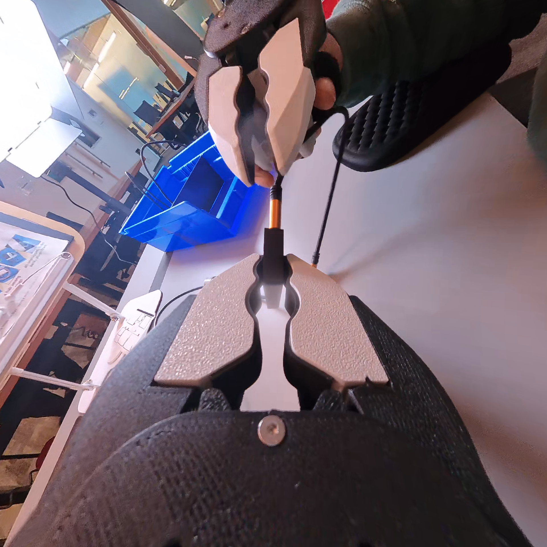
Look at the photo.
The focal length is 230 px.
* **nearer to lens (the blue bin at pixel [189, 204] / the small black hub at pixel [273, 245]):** small black hub
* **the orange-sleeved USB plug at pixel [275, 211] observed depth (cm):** 12.9
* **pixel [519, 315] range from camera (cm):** 14.4
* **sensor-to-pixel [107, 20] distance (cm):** 435.1
